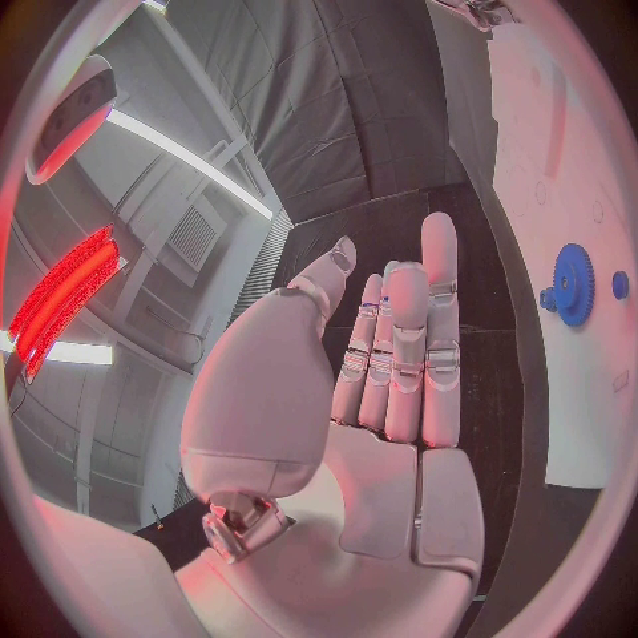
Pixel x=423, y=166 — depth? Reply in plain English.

Around 3.2 ft.

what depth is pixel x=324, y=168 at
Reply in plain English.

I'd say 3.7 ft.

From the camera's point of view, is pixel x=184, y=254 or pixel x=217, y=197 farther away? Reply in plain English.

My answer is pixel x=217, y=197.

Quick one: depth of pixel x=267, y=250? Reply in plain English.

It's roughly 5.2 ft from the lens.

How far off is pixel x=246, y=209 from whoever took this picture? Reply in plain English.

Estimated at 6.3 ft.

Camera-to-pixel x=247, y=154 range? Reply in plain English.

The camera is 5.9 ft from pixel x=247, y=154.

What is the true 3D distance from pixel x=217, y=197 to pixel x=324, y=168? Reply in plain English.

About 4.2 ft.

